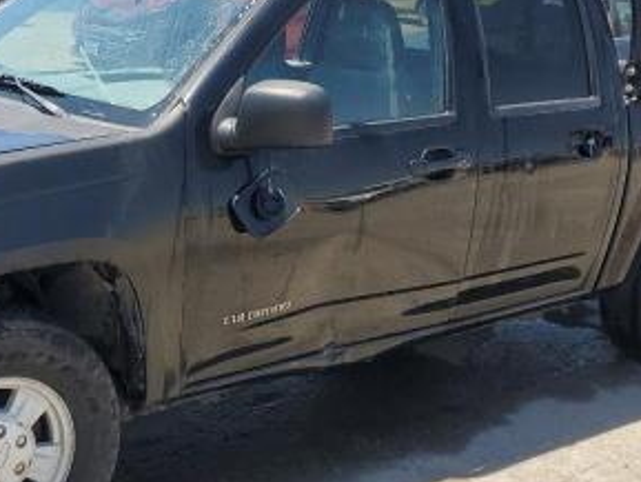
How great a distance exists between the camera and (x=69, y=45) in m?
4.03

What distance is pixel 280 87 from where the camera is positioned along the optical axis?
134 inches

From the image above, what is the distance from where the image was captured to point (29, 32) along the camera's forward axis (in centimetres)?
422

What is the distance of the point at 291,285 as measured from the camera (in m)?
3.81

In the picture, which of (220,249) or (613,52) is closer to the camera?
(220,249)

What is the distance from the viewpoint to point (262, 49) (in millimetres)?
3684

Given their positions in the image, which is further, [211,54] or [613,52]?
[613,52]

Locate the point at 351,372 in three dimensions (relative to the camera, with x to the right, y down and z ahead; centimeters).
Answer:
(13, 58, 532)

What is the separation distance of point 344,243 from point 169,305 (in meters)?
0.72

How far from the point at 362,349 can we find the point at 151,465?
0.85 metres

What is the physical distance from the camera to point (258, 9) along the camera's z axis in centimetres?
373

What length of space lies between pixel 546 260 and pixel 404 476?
3.71 ft

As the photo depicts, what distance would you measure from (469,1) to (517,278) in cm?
110

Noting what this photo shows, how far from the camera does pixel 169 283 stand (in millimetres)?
3459

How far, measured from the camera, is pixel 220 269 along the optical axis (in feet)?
11.8

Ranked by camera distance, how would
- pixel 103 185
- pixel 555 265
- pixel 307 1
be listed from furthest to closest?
pixel 555 265
pixel 307 1
pixel 103 185

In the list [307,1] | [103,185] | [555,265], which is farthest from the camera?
[555,265]

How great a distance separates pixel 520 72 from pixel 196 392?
1.85 meters

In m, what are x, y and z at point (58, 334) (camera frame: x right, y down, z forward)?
(-0.72, 0.26, 3.20)

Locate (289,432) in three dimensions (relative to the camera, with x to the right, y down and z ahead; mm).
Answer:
(-122, 735, 4597)

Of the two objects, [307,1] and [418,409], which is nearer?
[307,1]

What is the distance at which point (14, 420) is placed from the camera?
3182 mm

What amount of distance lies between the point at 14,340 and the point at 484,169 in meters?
1.99
